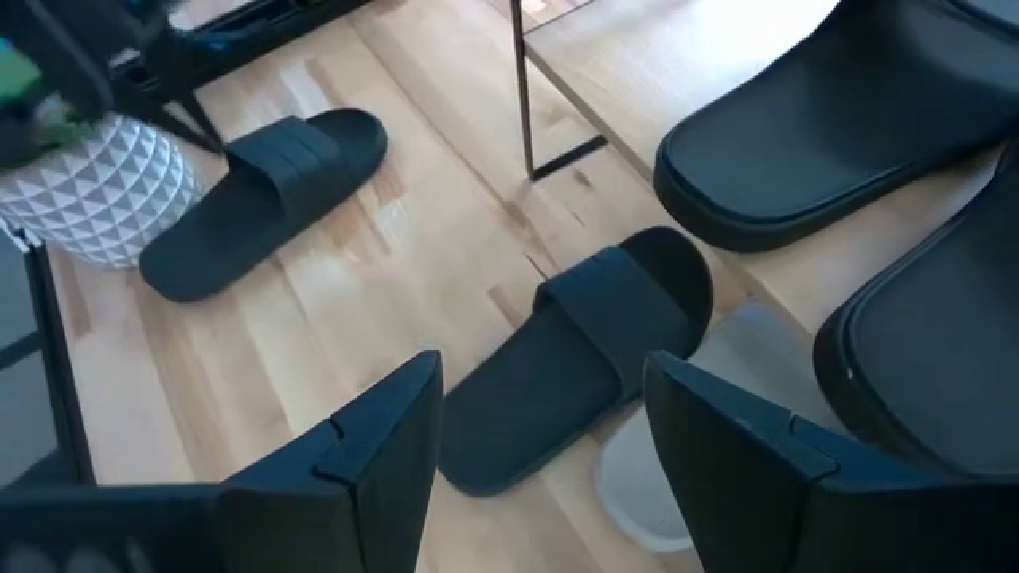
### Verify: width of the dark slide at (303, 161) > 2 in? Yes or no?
yes

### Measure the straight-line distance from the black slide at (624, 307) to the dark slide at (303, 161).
11.2 in

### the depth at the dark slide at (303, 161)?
16.8 in

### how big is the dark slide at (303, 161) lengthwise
9.3 in

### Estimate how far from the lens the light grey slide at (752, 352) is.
13.9 in

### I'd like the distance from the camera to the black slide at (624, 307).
13.5 in

